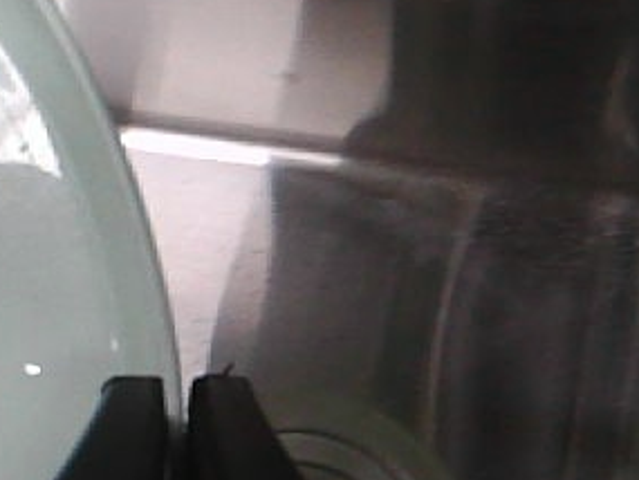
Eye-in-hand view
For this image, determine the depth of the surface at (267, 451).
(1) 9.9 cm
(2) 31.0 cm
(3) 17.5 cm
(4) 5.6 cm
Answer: 1
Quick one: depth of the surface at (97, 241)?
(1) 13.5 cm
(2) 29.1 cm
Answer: 1
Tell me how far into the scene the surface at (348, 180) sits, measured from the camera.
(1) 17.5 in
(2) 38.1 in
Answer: 1
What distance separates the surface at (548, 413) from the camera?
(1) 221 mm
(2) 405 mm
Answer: 2
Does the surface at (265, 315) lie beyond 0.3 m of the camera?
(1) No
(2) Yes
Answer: 2
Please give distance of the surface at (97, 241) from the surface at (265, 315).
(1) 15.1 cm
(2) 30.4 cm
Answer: 2
